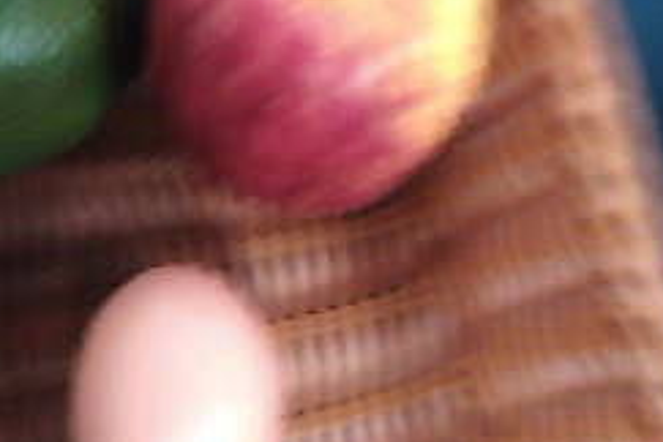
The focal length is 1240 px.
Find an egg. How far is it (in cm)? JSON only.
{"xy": [178, 380], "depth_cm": 24.9}
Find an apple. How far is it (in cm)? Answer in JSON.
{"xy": [323, 4], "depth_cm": 23.5}
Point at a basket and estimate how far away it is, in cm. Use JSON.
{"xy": [511, 402], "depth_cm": 28.6}
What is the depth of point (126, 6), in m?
0.264
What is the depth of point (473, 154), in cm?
28.9
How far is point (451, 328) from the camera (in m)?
0.298
